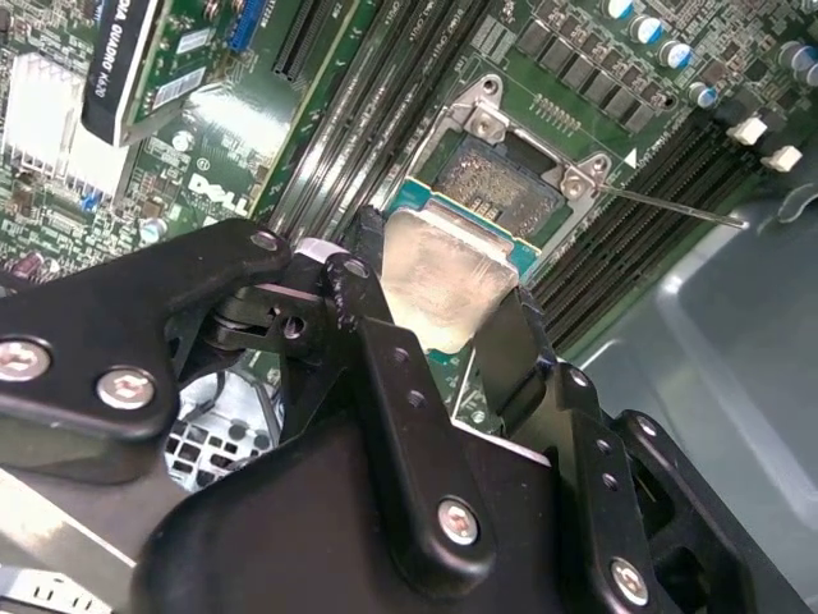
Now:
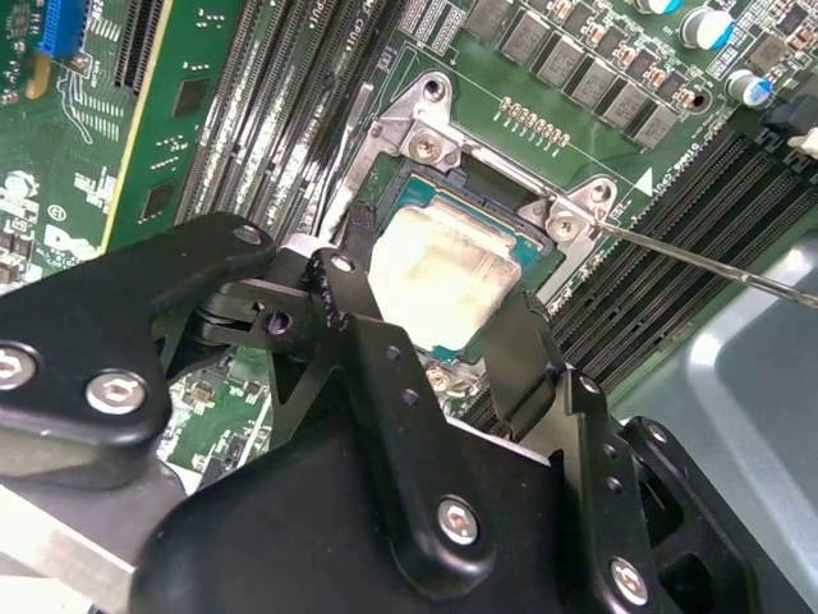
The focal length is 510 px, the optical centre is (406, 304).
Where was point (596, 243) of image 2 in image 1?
[595, 201]
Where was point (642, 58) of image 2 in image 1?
[631, 71]
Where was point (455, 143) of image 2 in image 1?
[503, 124]
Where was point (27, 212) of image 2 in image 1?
[181, 163]
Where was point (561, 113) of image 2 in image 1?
[576, 106]
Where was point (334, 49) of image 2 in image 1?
[426, 55]
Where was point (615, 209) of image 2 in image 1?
[609, 176]
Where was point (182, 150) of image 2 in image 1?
[315, 119]
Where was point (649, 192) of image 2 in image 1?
[634, 165]
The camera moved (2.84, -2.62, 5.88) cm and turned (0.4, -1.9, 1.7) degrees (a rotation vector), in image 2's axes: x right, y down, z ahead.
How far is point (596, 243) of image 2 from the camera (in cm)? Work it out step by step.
Match in image 1: (595, 201)
Lens distortion: small
With the camera's turn undone = (595, 201) rotated by (-0.4, 1.9, -1.7) degrees = (611, 198)
Disparity in y = 198 - 243 = -45 px
Pixels from centre = 198 - 304 = -106 px
Depth = (focal length * move down - pixels from centre * move ahead) / disparity = (510 * (-2.62) - (-106) * 5.88) / (-45) = (-1336.2 - (-623.28)) / (-45) = -712.92 / (-45) = 15.8 cm
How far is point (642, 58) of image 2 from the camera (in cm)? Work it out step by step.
Match in image 1: (631, 71)
Lens distortion: small
With the camera's turn undone = (631, 71) rotated by (-0.4, 1.9, -1.7) degrees = (644, 65)
Disparity in y = 65 - 58 = 7 px, too small to triangulate
Depth ≈ 12.4 cm
